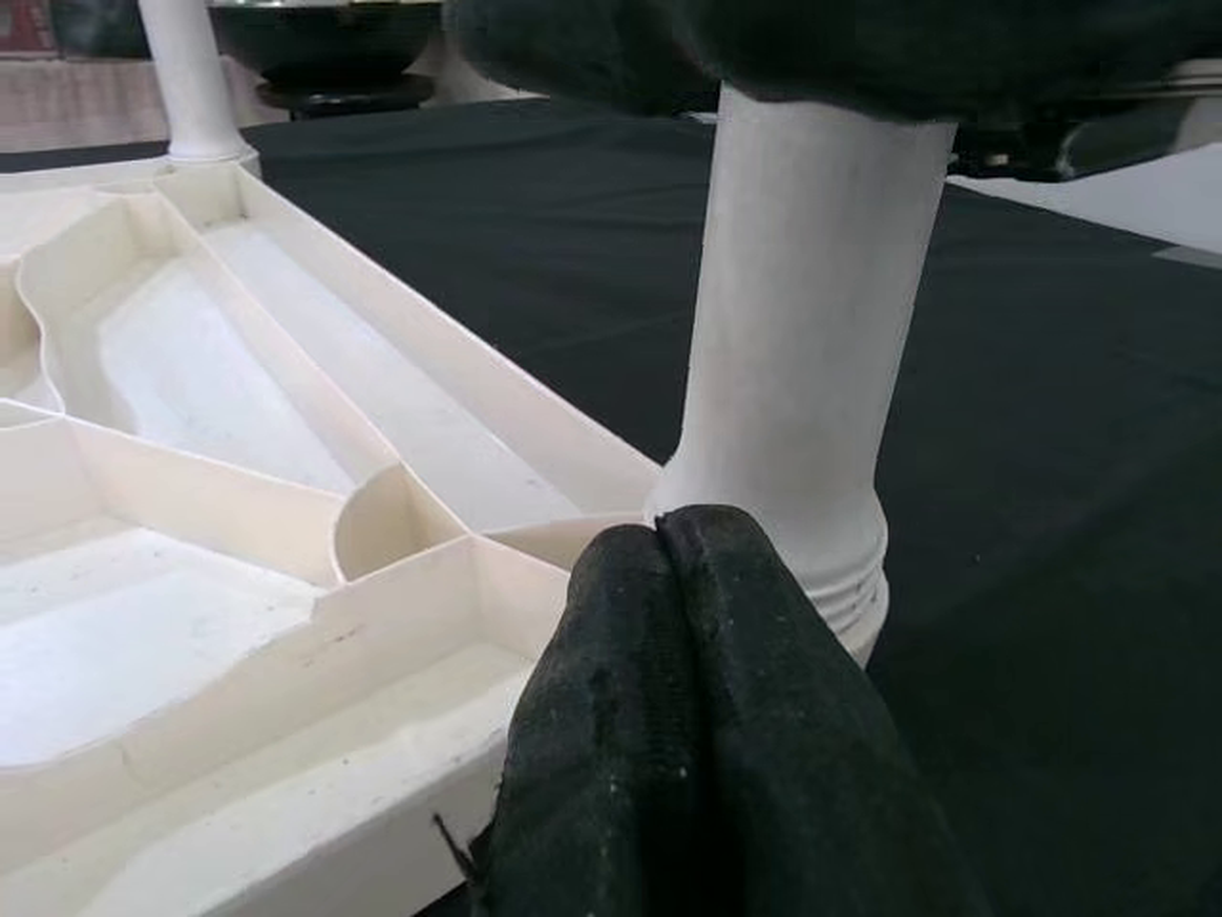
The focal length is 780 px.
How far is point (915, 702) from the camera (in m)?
0.17
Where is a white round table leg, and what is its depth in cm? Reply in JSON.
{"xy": [825, 191], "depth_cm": 10.5}
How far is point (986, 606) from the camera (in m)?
0.20
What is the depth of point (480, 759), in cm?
12.2
